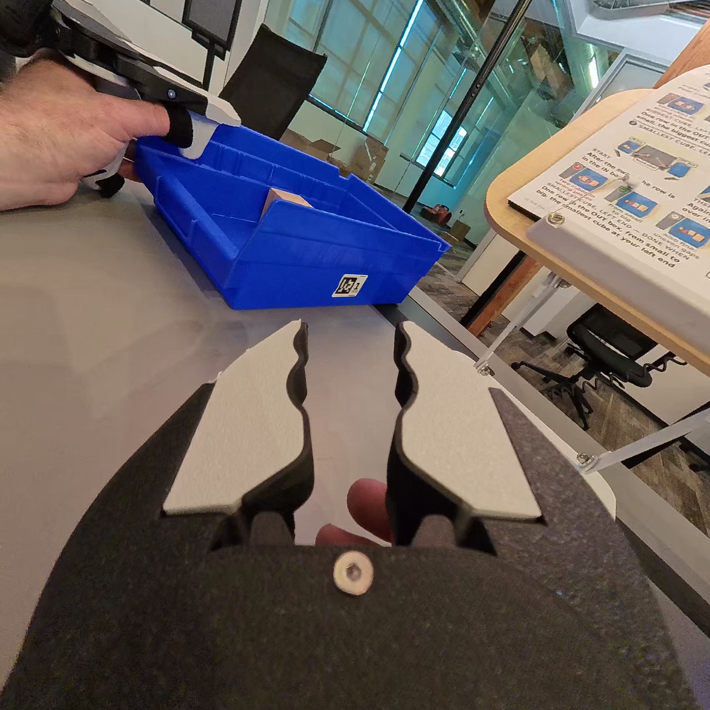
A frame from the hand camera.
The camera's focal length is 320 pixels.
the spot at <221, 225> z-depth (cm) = 37.6
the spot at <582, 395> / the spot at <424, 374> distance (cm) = 290.4
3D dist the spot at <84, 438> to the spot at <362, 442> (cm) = 15.6
